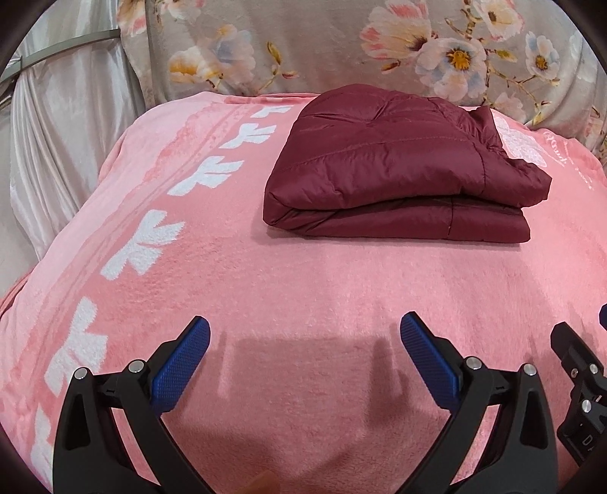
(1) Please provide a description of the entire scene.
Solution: A folded, quilted maroon item rests on a soft pink fabric surface decorated with white shapes. Behind it hangs or lies a pale fabric with a floral print, and a light, shiny cloth is visible at the left. Black gripper fingers with blue pads extend into the lower part of the view.
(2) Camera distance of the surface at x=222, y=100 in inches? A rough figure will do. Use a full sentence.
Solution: In camera coordinates, the surface at x=222, y=100 has a depth of 21 inches.
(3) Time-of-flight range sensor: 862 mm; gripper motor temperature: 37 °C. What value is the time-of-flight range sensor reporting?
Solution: The time-of-flight range sensor is reporting 862 mm.
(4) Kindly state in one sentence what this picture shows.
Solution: The picture shows a robotic gripper positioned before a folded maroon padded item lying on a pink fabric surface.
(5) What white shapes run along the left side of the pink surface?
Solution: White bow-like shapes
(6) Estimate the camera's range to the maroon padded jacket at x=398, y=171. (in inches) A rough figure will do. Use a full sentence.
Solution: The maroon padded jacket at x=398, y=171 has a depth from the camera of 6 inches.
